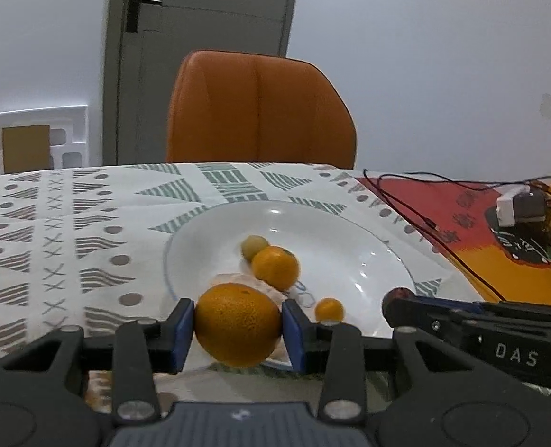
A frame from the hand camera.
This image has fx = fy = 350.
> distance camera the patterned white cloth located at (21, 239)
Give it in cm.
28 cm
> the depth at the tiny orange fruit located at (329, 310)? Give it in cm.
26 cm
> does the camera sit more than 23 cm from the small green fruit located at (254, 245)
yes
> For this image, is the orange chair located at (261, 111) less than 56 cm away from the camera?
no
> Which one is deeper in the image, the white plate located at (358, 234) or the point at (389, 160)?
the point at (389, 160)
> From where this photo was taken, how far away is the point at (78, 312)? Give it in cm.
22 cm
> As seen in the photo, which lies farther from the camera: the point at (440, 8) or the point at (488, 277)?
the point at (440, 8)
